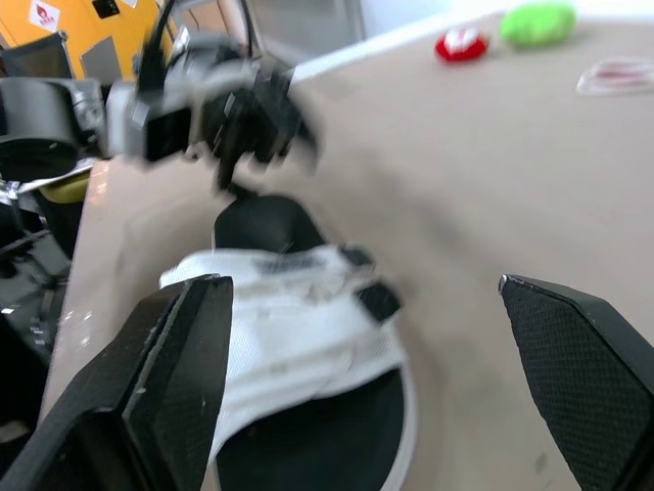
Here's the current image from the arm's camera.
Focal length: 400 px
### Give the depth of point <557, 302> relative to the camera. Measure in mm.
approximately 79 millimetres

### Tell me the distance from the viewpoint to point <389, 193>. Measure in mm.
approximately 343 millimetres

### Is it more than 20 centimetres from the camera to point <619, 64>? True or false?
true

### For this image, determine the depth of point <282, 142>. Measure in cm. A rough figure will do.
approximately 25 centimetres

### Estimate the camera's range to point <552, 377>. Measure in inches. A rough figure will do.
approximately 3 inches

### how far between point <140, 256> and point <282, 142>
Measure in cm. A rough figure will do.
approximately 21 centimetres

